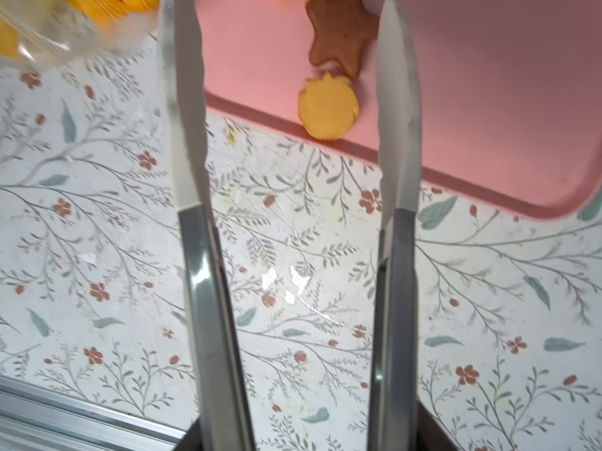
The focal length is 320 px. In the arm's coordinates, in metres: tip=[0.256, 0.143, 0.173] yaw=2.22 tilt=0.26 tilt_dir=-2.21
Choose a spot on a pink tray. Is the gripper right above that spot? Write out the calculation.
Pink tray: pixel (518, 80)
Where the gripper would land: (337, 257)
Error right in the image ≈ 0.120 m
Error up in the image ≈ 0.122 m
Image right, in the arm's axes = (cos(yaw), sin(yaw)) = (cos(2.22), sin(2.22)) = (-0.605, 0.797)
Image up, in the arm's axes = (-sin(yaw), cos(yaw)) = (-0.797, -0.605)
Move = error right × image right + error up × image up = 0.120 × (-0.605, 0.797) + 0.122 × (-0.797, -0.605) = (-0.170, 0.022) m
Target = tip + move = (0.256, 0.143) + (-0.170, 0.022) = (0.086, 0.165) m
Distance to move = √((-0.170)² + 0.022²) = 0.171 m
Lined up (within 0.02 m)? 0.171 ≥ 0.02, so no
